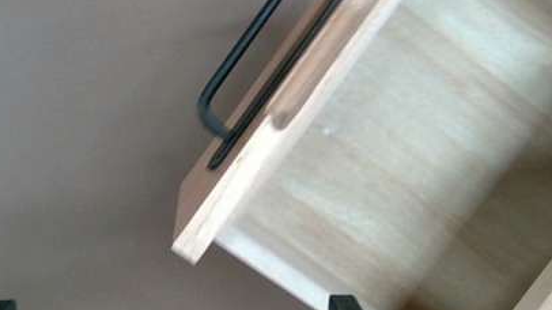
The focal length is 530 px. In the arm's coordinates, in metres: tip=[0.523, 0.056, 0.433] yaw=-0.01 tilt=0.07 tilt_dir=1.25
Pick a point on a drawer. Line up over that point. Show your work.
Drawer: pixel (450, 147)
Spot straight below the gripper: (188, 120)
Gap right in the image ≈ 0.200 m
Gap up in the image ≈ 0.000 m
Image right, in the arm's axes = (cos(yaw), sin(yaw)) = (cos(-0.01), sin(-0.01)) = (1.000, -0.010)
Image up, in the arm's axes = (-sin(yaw), cos(yaw)) = (0.010, 1.000)
Move = gap right × image right + gap up × image up = 0.200 × (1.000, -0.010) + 0.000 × (0.010, 1.000) = (0.200, -0.002) m
Target = tip + move = (0.523, 0.056) + (0.200, -0.002) = (0.723, 0.054) m
Length of the move = √(0.200² + (-0.002)²) = 0.200 m
Lined up to begin with (within 0.02 m)? 0.200 ≥ 0.02, so no
